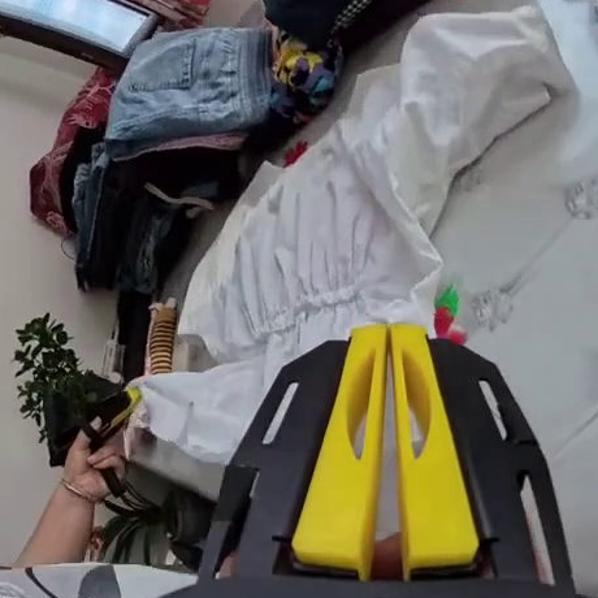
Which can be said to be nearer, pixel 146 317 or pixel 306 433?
pixel 306 433

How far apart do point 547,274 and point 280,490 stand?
268 millimetres

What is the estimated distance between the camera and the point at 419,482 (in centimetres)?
6.4

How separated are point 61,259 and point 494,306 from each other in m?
1.99

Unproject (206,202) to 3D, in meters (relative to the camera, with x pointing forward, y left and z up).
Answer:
(0.920, 0.242, 0.247)

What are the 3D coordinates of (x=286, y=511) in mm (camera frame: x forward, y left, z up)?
(64, 4, -41)

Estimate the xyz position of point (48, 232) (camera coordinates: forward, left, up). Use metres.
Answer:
(1.666, 1.297, 0.360)

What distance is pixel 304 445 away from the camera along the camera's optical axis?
77 mm

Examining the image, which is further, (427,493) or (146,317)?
(146,317)

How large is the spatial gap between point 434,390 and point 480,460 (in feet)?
0.08

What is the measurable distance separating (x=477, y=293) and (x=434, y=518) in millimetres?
270

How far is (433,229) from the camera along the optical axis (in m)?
0.35

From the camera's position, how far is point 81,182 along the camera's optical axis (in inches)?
35.97

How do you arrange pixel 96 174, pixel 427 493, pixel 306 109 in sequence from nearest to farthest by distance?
1. pixel 427 493
2. pixel 306 109
3. pixel 96 174

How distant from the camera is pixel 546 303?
0.23 meters

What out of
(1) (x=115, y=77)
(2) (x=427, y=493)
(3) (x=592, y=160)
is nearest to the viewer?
(2) (x=427, y=493)

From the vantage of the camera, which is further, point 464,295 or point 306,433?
point 464,295

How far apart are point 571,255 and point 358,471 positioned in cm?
26.1

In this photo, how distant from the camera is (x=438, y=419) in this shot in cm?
7.7

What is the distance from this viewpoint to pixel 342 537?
57mm

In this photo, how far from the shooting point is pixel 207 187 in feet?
2.87

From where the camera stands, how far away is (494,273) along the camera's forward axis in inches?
11.04

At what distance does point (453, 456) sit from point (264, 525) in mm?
41
